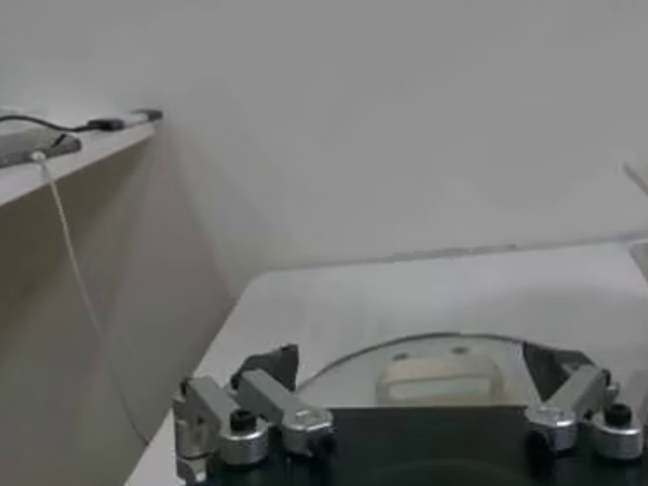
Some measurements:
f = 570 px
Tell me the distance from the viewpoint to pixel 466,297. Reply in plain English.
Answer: The distance between the lens and pixel 466,297 is 601 millimeters.
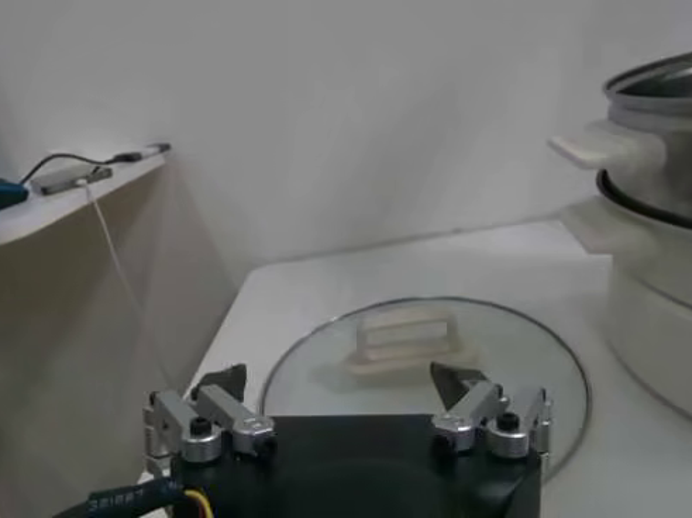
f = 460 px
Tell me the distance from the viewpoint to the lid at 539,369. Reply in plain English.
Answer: The distance between the lens and the lid at 539,369 is 413 millimeters.
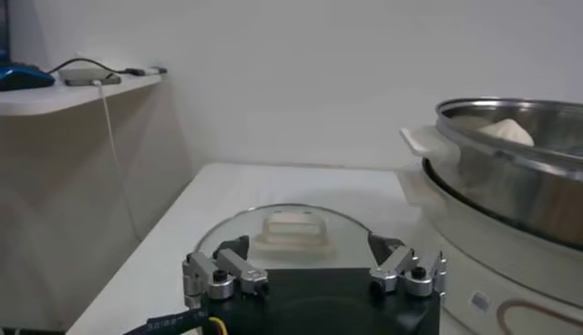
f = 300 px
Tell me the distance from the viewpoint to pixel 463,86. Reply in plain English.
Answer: The distance between the lens and pixel 463,86 is 648 millimeters.
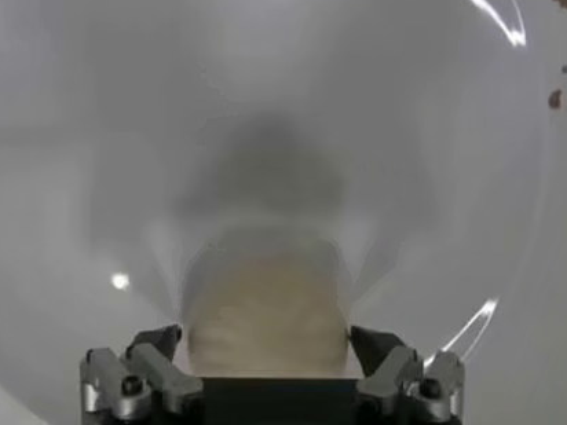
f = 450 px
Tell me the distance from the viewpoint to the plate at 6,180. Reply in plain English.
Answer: The distance between the lens and the plate at 6,180 is 204 millimeters.
